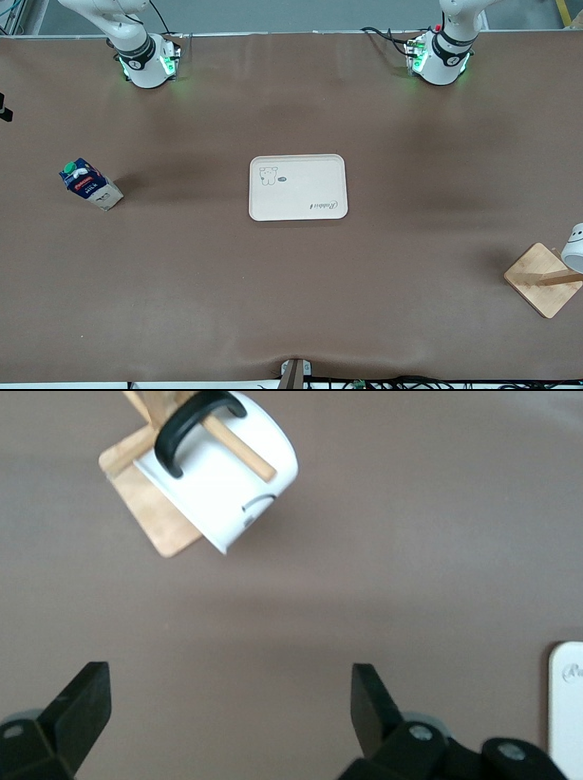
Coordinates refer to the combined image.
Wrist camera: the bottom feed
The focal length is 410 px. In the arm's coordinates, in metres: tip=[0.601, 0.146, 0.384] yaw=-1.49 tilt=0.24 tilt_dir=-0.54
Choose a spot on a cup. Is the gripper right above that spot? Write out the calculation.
Cup: at (233, 479)
Spot straight below the gripper: (209, 607)
Error right in the picture ≈ 0.010 m
Error up in the picture ≈ 0.108 m
Picture right, in the arm's axes = (cos(yaw), sin(yaw)) = (cos(-1.49), sin(-1.49)) = (0.081, -0.997)
Picture up, in the arm's axes = (-sin(yaw), cos(yaw)) = (0.997, 0.081)
Move = error right * picture right + error up * picture up = 0.010 * (0.081, -0.997) + 0.108 * (0.997, 0.081) = (0.108, -0.001) m
Target = tip + move = (0.601, 0.146) + (0.108, -0.001) = (0.709, 0.145) m
Distance to move = sqrt(0.108^2 + (-0.001)^2) = 0.108 m
Lined up (within 0.02 m)? 0.108 >= 0.02, so no
